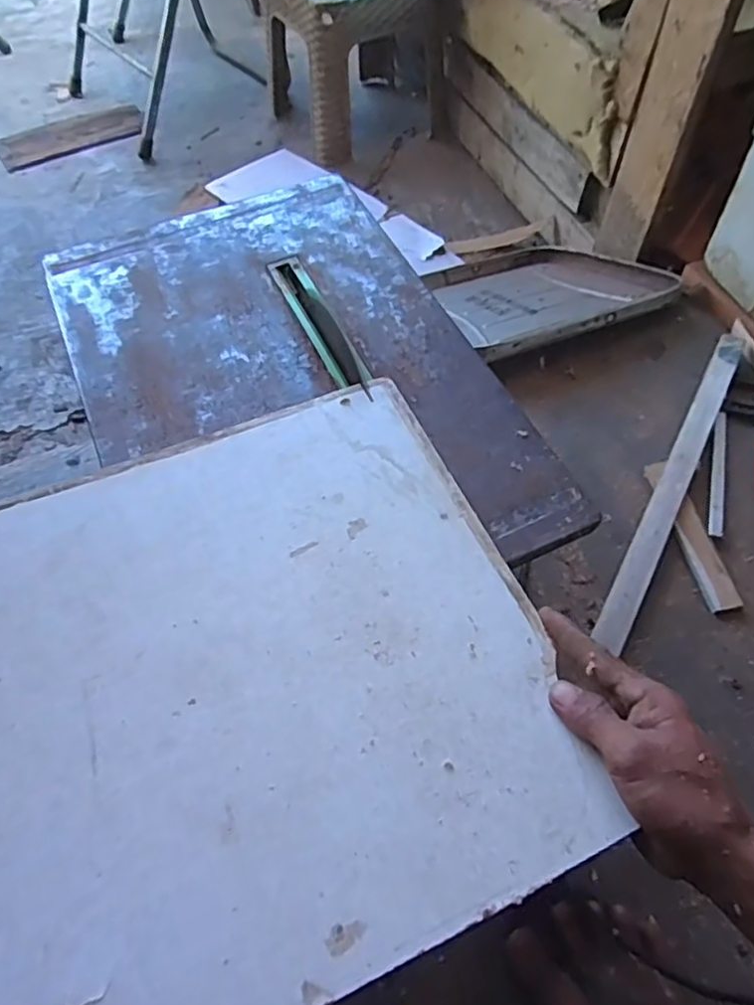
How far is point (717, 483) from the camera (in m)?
0.786
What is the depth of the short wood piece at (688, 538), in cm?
75.0
